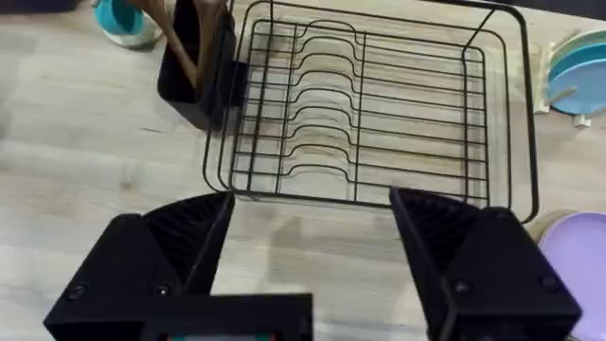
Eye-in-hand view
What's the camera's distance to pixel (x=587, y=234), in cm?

Around 49.7 centimetres.

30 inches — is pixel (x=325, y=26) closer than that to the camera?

Yes.

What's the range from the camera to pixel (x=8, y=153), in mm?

Around 480 millimetres.

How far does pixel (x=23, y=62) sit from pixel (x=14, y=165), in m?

Around 0.158 metres.

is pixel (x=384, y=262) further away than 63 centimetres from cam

No.

